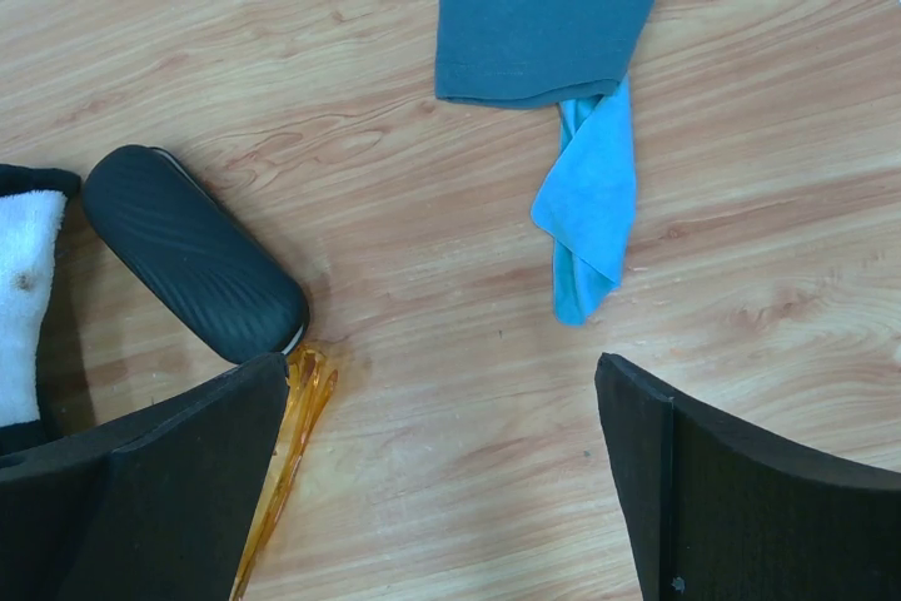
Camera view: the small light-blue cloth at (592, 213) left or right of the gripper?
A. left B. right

B

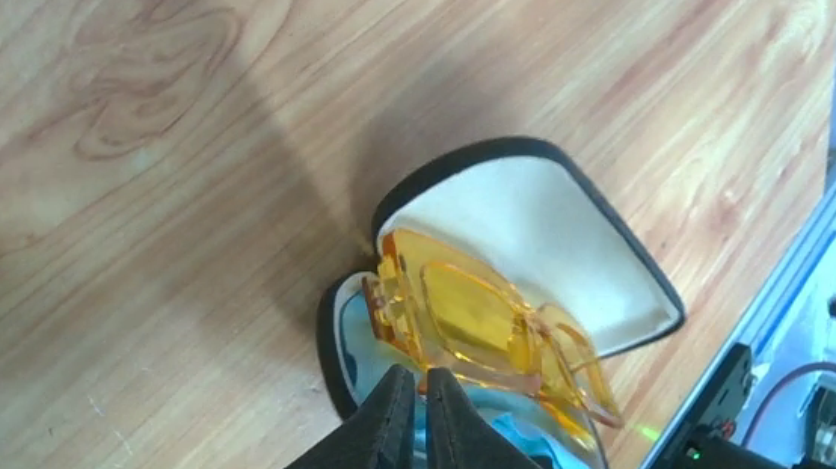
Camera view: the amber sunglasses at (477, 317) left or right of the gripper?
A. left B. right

B

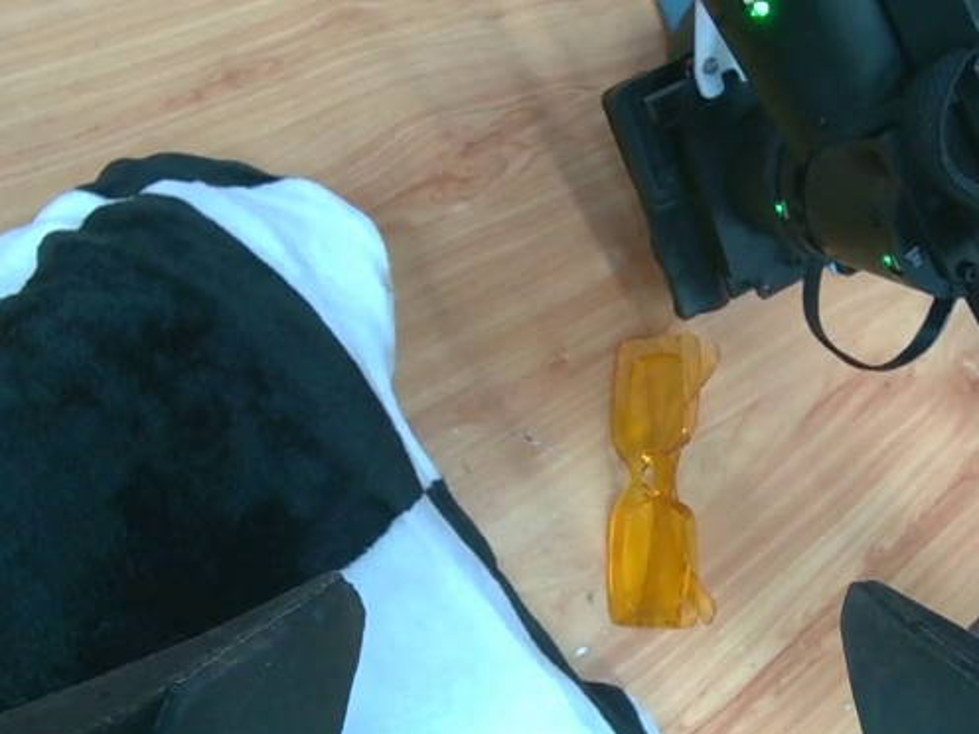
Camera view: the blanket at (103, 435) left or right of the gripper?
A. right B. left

B

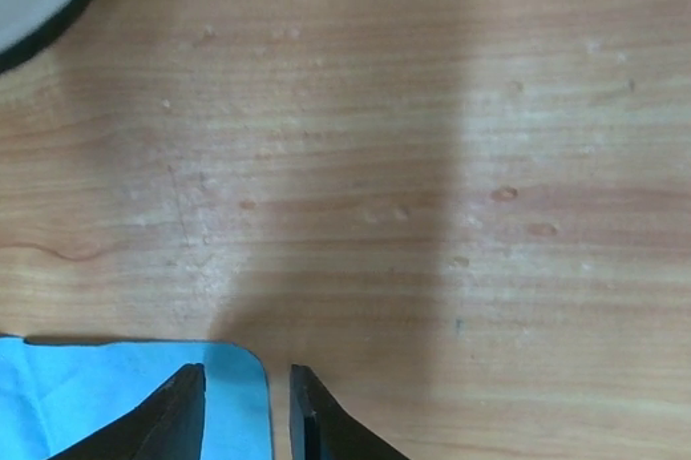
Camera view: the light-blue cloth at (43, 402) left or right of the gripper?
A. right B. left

B

